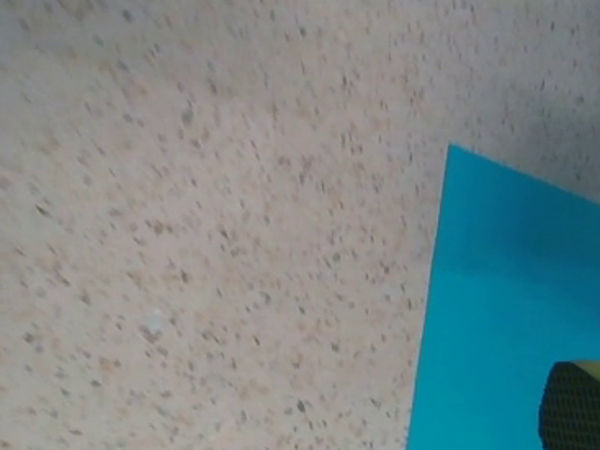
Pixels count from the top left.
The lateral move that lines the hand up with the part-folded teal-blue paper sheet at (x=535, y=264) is 0.154 m to the right.
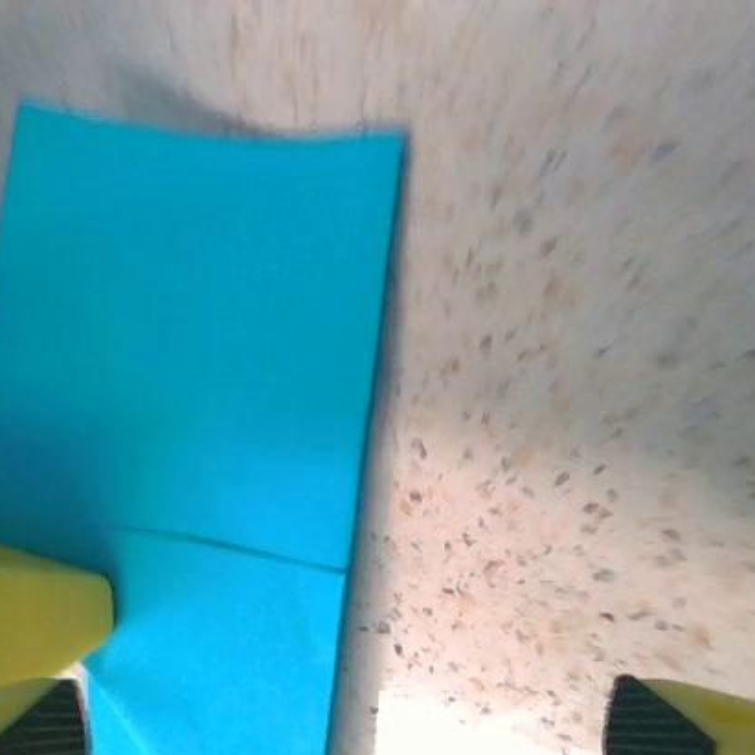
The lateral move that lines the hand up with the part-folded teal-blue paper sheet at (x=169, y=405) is 0.042 m to the left.
